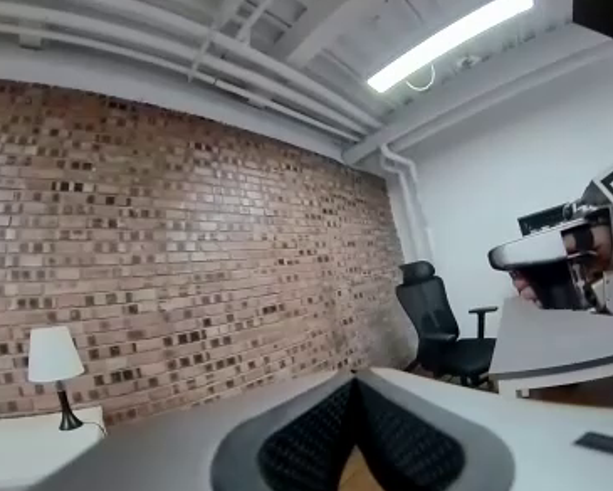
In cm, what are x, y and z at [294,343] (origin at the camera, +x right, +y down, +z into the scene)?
(-8.4, 64.4, 159.4)

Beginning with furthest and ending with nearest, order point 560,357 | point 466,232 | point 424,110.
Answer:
point 466,232 > point 424,110 > point 560,357

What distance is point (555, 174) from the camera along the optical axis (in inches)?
62.16

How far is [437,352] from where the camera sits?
147.1 centimetres

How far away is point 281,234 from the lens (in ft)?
5.74

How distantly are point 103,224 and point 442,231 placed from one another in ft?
8.86

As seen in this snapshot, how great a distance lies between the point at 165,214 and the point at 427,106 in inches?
84.73

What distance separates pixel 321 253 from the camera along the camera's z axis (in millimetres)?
1966

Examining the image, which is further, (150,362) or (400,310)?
(400,310)

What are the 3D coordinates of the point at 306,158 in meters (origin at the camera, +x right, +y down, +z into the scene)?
(-0.008, -0.749, 2.126)

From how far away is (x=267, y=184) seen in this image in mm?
1781

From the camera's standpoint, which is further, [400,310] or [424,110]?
[400,310]

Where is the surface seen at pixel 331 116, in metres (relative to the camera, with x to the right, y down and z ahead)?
(0.191, -1.059, 1.941)

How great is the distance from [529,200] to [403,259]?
1477 mm

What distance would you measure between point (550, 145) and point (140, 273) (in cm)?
317.9

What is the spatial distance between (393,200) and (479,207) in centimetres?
101.5

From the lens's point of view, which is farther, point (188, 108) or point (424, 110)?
point (424, 110)

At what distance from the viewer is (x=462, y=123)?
2.16 meters

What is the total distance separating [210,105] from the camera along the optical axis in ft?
5.21

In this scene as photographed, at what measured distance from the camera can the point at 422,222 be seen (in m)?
2.40

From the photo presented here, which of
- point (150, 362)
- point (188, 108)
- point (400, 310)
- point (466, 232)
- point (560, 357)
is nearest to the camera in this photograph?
point (560, 357)

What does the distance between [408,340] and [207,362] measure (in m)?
2.11

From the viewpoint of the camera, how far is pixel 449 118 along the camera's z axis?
6.009 ft
